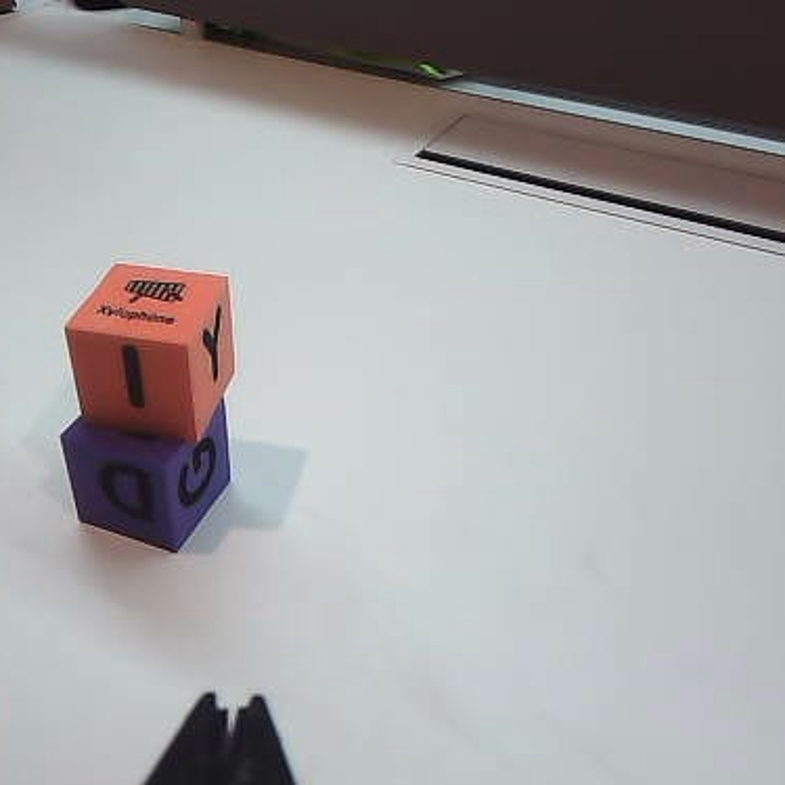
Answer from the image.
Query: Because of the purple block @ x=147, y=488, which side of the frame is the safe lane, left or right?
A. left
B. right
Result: B
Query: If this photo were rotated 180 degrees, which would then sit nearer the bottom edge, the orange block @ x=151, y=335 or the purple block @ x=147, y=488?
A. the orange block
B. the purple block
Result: A
